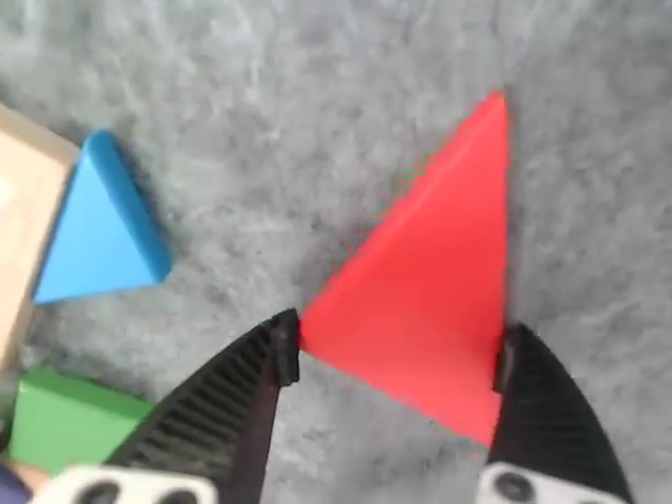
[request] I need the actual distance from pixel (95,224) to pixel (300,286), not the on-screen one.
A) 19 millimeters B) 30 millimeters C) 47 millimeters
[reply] C)
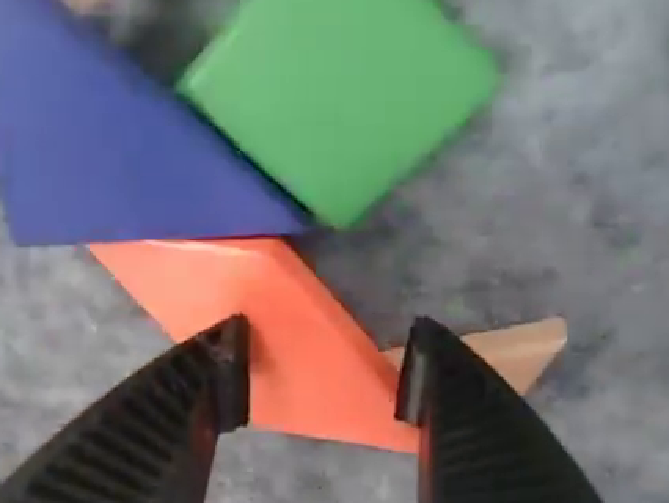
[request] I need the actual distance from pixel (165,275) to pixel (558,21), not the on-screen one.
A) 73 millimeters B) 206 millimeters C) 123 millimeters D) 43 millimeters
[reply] A)
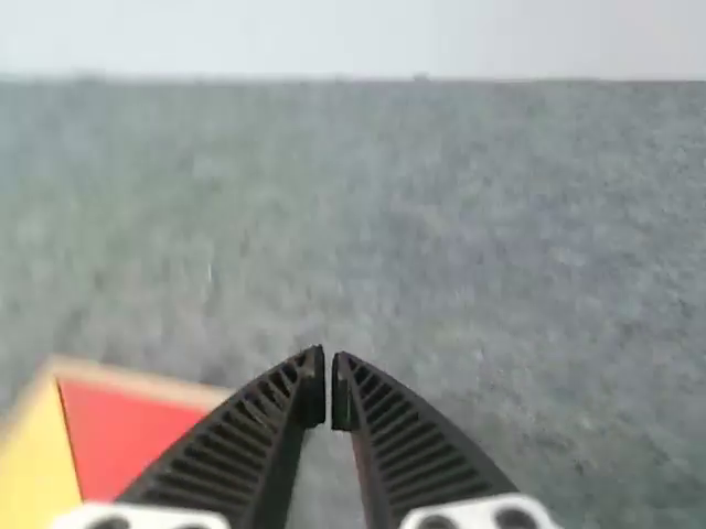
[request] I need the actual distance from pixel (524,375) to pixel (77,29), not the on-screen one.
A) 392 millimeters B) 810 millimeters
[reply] A)
